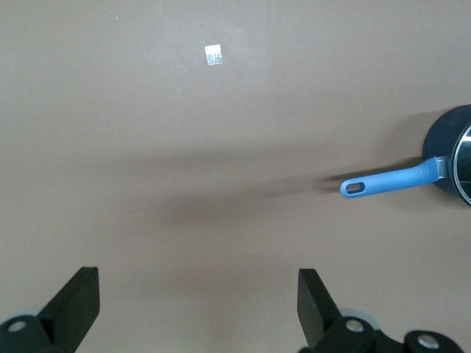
The gripper-frame vertical offset from the gripper line to the small white scrap at pixel (x=213, y=51) comes out to 7.1 inches up.
